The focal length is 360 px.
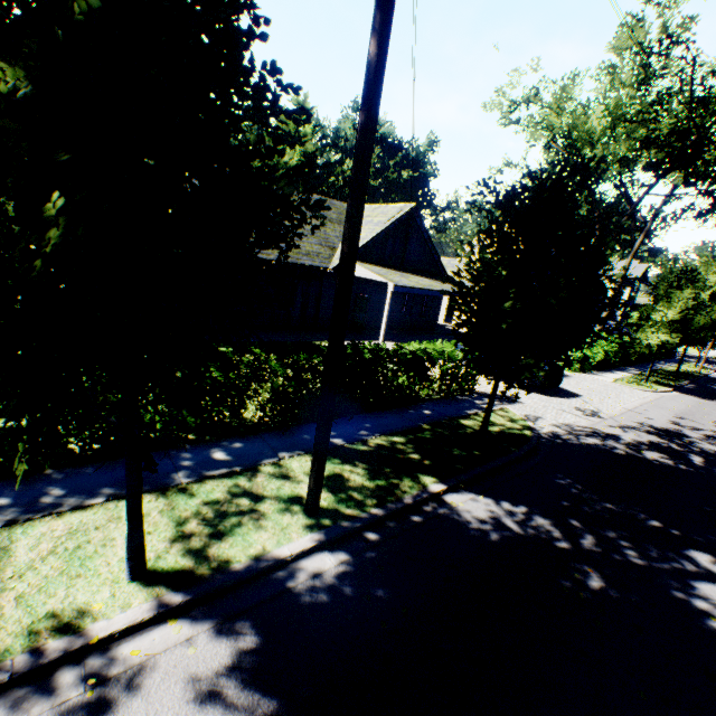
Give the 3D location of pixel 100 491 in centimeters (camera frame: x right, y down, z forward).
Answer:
(-382, 198, 531)

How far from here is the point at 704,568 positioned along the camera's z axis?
19.4 ft

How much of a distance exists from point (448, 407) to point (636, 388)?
13.3 m

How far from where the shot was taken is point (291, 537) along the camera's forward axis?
5.02 m

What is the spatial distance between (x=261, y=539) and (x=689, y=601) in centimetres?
620

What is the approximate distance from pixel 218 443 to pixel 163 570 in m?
2.99

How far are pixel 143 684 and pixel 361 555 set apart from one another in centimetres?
271

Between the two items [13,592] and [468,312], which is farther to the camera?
[468,312]

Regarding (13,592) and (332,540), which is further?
(332,540)

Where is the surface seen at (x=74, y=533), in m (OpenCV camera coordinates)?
(-3.59, 2.22, 4.54)

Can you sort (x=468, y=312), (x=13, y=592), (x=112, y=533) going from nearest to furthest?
(x=13, y=592)
(x=112, y=533)
(x=468, y=312)

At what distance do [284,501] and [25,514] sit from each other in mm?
3371

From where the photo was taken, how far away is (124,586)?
396cm

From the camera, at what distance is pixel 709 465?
1008cm

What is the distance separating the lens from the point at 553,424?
11.3 m

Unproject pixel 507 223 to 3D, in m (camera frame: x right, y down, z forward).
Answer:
(3.06, -2.77, 7.34)

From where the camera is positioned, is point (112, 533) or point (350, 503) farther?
point (350, 503)

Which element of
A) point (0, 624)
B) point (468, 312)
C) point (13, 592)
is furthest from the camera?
point (468, 312)

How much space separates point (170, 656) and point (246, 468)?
10.2ft

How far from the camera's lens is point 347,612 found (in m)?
4.20

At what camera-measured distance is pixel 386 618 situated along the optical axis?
4207 mm

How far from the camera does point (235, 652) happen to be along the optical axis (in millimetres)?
3602

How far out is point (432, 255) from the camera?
24.3 metres
